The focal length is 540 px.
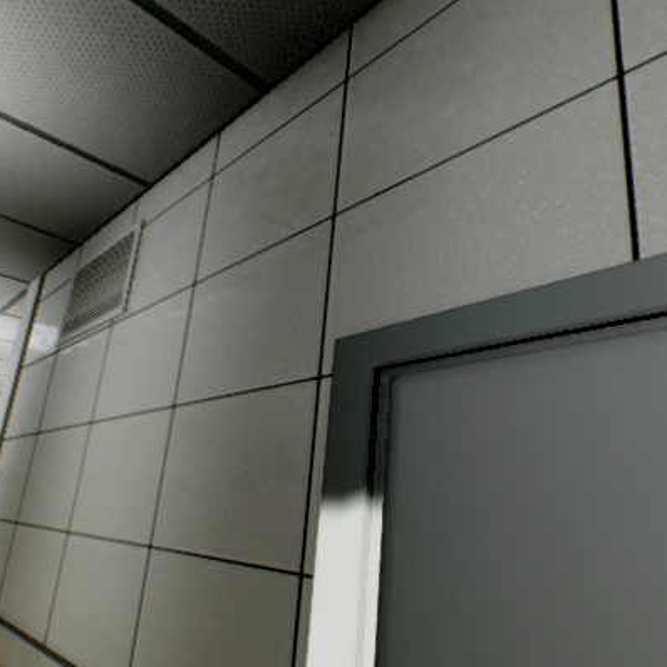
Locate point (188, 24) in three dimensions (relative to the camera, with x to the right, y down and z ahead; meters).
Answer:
(-0.47, -1.02, 1.88)

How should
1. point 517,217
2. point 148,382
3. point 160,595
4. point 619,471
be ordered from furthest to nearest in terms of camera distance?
point 148,382 → point 160,595 → point 517,217 → point 619,471

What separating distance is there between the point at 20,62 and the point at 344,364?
1.78 m

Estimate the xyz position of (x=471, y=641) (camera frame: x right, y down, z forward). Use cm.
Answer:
(24, 54, 89)

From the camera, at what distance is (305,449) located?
1392mm

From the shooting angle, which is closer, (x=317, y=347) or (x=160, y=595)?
(x=317, y=347)

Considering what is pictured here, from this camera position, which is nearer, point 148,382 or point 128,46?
point 128,46

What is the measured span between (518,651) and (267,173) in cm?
167

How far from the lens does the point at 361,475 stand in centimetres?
118

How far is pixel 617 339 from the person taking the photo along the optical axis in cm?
85

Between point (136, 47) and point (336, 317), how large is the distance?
4.28 feet

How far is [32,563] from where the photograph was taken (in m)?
2.68

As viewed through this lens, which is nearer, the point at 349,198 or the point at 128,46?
the point at 349,198

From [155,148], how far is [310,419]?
5.61ft

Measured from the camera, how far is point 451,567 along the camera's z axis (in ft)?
3.15

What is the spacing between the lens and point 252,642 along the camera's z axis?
4.39 feet

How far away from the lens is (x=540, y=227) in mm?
1042

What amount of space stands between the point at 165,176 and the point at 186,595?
1969 mm

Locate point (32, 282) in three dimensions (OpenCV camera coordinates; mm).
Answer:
(-2208, -365, 4237)

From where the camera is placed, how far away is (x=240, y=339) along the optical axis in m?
1.80

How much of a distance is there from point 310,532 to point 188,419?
0.78 metres

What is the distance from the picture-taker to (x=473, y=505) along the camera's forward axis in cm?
96

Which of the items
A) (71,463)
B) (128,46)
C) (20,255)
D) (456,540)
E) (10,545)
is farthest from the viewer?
(20,255)
